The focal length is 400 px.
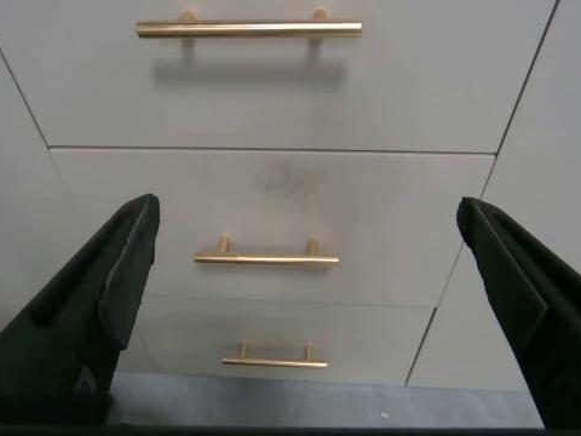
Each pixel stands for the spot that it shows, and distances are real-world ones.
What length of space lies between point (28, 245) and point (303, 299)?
0.294 metres

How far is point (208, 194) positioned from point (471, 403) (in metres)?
0.611

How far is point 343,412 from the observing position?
2.196ft

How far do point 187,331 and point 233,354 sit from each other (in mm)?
79

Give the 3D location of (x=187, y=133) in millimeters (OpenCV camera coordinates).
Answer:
(-78, -64, 298)

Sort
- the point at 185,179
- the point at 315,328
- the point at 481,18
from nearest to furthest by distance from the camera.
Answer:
the point at 481,18 < the point at 185,179 < the point at 315,328

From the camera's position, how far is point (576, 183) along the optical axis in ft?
1.045

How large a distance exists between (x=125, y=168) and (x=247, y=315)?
232 millimetres

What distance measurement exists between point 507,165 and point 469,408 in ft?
1.746

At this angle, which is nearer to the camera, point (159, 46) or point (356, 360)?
point (159, 46)

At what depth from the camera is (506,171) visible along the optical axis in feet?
1.026

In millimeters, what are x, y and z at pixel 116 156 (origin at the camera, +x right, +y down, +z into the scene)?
(-140, -49, 315)

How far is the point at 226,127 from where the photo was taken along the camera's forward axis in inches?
11.56

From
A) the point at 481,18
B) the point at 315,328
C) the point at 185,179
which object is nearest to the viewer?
the point at 481,18

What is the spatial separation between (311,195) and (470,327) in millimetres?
283

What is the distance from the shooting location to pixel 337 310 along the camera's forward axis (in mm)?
457

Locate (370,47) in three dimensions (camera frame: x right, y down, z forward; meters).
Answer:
(0.050, -0.107, 0.249)

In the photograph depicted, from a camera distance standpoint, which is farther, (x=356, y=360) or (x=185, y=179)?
(x=356, y=360)

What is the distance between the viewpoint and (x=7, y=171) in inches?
13.05

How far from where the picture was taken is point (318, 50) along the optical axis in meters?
0.251

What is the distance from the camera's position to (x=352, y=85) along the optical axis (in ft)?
0.875

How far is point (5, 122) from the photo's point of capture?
0.976 ft

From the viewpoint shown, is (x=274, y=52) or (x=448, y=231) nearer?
(x=274, y=52)
